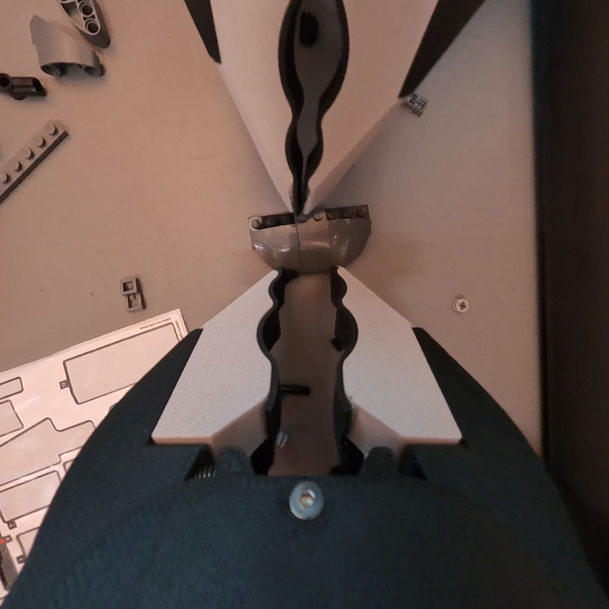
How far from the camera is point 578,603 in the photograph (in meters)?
0.041

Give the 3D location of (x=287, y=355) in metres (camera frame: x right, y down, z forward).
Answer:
(-0.009, 0.028, 0.158)

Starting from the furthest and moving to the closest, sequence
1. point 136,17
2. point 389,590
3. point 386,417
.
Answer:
point 136,17, point 386,417, point 389,590

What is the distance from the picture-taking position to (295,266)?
0.495ft

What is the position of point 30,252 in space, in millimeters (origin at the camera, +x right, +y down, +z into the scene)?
(-136, -26, 145)

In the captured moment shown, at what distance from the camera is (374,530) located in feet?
0.150

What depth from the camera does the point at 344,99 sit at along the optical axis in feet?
0.295

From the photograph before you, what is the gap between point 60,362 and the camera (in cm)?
14.8

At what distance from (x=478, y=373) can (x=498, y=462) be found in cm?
12.5

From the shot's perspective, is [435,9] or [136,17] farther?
[136,17]

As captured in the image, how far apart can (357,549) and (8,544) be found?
0.667ft

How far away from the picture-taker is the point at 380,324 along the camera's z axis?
95 millimetres

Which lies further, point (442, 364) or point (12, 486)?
point (12, 486)

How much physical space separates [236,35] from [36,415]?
7.34 inches

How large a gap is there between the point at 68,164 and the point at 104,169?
0.017m

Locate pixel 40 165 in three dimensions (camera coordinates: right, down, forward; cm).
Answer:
(-13.0, -6.8, 14.3)

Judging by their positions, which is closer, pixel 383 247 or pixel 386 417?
pixel 386 417

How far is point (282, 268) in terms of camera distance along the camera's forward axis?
0.464ft

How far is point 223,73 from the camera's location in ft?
0.296

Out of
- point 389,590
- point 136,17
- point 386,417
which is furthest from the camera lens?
point 136,17

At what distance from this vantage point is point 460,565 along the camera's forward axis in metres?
0.042

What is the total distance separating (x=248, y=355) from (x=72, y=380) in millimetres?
122

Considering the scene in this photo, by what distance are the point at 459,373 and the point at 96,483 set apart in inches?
3.39
